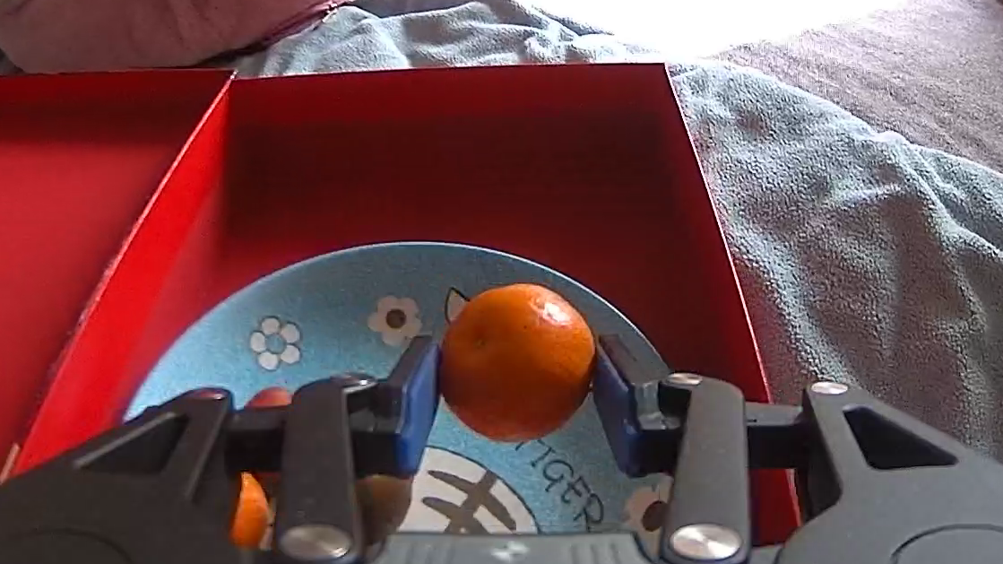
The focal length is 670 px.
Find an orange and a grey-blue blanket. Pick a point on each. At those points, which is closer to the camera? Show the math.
Orange: at (519, 351), depth ≈ 13.0 cm
Grey-blue blanket: at (997, 307), depth ≈ 23.5 cm
Comparison: 13.0 < 23.5
Answer: orange
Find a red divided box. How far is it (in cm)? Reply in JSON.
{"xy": [110, 205], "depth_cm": 29.2}
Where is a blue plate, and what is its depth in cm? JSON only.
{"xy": [340, 310], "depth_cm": 26.9}
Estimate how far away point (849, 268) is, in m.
0.27
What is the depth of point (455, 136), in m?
0.34
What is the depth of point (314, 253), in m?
0.30
